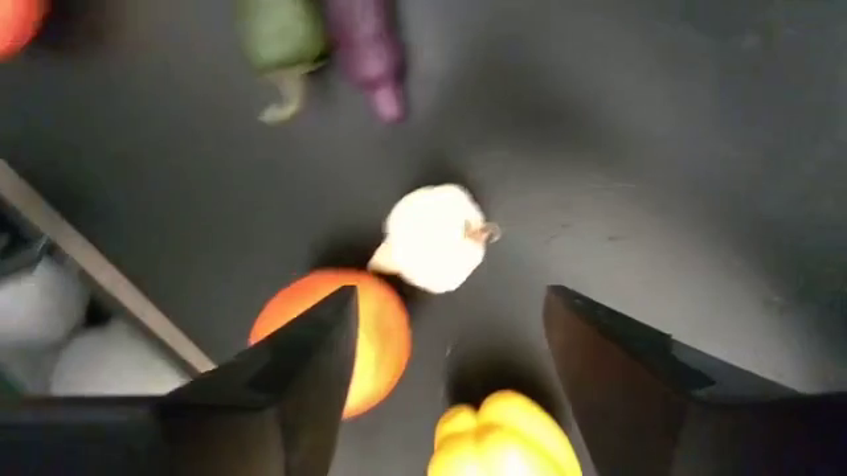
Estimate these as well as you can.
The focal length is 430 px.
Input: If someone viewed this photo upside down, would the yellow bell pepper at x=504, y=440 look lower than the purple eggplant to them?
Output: no
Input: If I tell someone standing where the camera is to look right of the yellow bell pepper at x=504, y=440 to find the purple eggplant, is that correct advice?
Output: no
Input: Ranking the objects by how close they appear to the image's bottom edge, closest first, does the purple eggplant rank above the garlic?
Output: no
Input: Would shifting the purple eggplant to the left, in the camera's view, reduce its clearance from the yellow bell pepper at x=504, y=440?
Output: no
